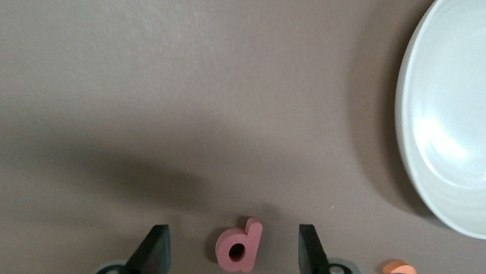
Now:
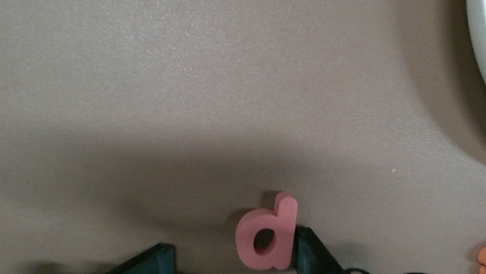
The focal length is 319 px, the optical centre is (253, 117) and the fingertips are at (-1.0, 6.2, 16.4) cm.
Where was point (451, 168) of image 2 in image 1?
[372, 206]
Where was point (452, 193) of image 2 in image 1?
[371, 225]
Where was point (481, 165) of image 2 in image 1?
[393, 207]
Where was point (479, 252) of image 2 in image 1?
[383, 266]
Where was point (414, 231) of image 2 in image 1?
[342, 250]
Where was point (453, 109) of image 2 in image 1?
[378, 167]
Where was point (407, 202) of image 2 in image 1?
[339, 229]
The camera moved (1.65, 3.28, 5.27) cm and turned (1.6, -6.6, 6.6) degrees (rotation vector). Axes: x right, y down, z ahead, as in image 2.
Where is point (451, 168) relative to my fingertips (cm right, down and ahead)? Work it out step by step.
Match in image 1: (372, 206)
Lens distortion: small
Without the rotation = (372, 206) rotated by (-1.6, 6.6, -6.6) degrees = (428, 203)
Shift in y = 203 − 168 = 35 px
Pixels from centre = 203 − 117 = 86 px
Depth = (focal length × move down − pixels from centre × move ahead) ÷ shift = (319 × 3.28 − 86 × 5.27) ÷ 35 = (1046.32 − 453.22) ÷ 35 = 593.1 ÷ 35 = 16.9 cm
Right of the camera = (x − centre x) × depth ÷ focal length = (451 − 253) × 16.9 ÷ 319 = 10.5 cm
Down from the camera = (y − centre y) × depth ÷ focal length = (168 − 117) × 16.9 ÷ 319 = 2.7 cm
From the fingertips = (right, down, depth) − fingertips = (10.5, 2.7, 16.9) − (-1.0, 6.2, 16.4) = (11.5, -3.5, 0.5) cm
Between the fingers? no
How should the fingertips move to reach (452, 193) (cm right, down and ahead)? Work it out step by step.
Match in image 1: (371, 225)
Lens distortion: small
Without the rotation = (371, 225) rotated by (-1.6, 6.6, -6.6) degrees = (429, 224)
Shift in y = 224 − 193 = 31 px
Pixels from centre = 224 − 117 = 107 px
Depth = (focal length × move down − pixels from centre × move ahead) ÷ shift = (319 × 3.28 − 107 × 5.27) ÷ 31 = (1046.32 − 563.89) ÷ 31 = 482.43 ÷ 31 = 15.6 cm
Right of the camera = (x − centre x) × depth ÷ focal length = (452 − 253) × 15.6 ÷ 319 = 9.7 cm
Down from the camera = (y − centre y) × depth ÷ focal length = (193 − 117) × 15.6 ÷ 319 = 3.7 cm
From the fingertips = (right, down, depth) − fingertips = (9.7, 3.7, 15.6) − (-1.0, 6.2, 16.4) = (10.7, -2.5, -0.8) cm
Between the fingers? no
